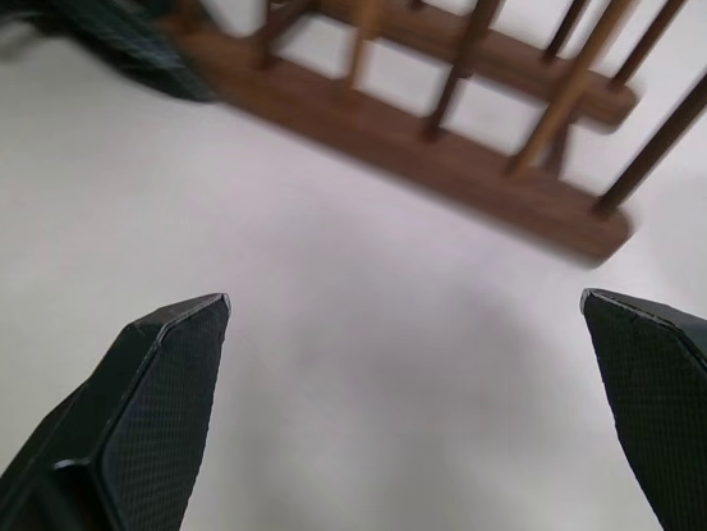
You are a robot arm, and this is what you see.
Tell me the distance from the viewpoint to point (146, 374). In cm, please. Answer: ~6.7 cm
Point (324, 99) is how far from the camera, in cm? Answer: ~22.1 cm
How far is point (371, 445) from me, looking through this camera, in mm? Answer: ~145 mm
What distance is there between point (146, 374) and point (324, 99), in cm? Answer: ~17.8 cm
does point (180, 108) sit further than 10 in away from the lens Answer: no
